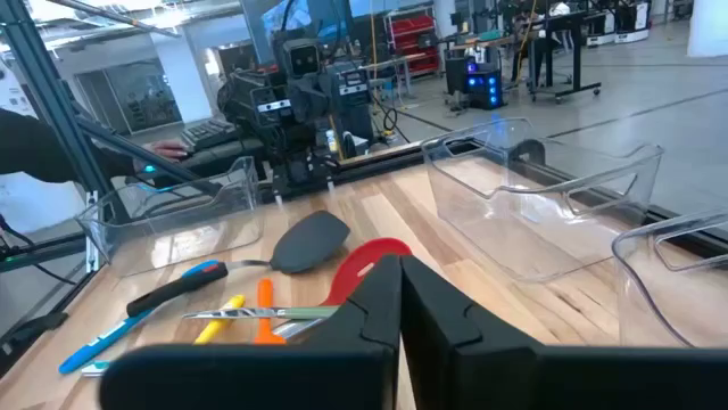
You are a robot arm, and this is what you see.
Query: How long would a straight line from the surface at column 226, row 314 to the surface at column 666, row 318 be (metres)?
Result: Best guess: 0.404 metres.
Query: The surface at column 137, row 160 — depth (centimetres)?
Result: About 68.7 centimetres.
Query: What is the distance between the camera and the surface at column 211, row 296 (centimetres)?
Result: Roughly 46.8 centimetres from the viewpoint.
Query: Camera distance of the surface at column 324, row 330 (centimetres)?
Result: Roughly 6.1 centimetres from the viewpoint.
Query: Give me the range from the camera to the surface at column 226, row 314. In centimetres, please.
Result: About 38.8 centimetres from the camera.
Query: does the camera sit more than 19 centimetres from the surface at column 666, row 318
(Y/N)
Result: Y
